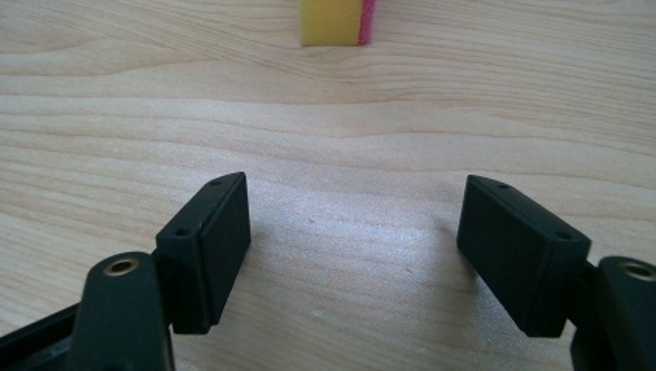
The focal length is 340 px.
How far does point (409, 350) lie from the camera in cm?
9.3

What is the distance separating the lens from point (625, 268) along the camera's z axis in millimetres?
61

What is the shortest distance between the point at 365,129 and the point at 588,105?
0.304 ft

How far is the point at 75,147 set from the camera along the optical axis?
123 millimetres

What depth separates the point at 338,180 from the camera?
0.386 ft

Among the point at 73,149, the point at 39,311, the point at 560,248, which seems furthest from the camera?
the point at 73,149

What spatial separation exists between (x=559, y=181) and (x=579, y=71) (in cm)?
6.1

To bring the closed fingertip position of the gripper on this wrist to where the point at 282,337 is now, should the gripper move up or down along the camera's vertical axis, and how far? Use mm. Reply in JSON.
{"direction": "down", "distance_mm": 36}

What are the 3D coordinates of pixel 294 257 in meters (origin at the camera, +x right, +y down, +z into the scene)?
(-0.010, 0.022, 0.104)

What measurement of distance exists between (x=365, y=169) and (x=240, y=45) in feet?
0.27

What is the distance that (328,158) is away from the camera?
0.399ft

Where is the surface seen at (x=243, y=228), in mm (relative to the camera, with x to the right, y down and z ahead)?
(-22, 12, 90)

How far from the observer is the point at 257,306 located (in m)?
0.10

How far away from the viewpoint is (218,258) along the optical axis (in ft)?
0.23

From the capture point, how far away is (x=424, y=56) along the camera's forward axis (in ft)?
0.48

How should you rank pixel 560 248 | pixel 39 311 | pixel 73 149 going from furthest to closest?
pixel 73 149, pixel 39 311, pixel 560 248

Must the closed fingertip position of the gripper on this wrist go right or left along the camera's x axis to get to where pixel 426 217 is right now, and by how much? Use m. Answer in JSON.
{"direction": "right", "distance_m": 0.024}

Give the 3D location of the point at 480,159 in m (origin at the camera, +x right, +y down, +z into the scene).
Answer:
(0.056, -0.009, 0.122)

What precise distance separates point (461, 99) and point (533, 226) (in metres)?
0.08

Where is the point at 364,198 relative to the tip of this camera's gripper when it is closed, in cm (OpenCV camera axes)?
(0.4, -0.2, 0.2)

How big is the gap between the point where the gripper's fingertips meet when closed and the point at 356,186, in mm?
8

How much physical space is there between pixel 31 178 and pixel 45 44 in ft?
0.24

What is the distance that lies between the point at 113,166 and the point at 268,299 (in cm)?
7.4

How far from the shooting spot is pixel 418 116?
0.13 m

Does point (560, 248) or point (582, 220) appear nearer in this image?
point (560, 248)

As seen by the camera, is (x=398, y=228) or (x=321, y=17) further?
(x=321, y=17)
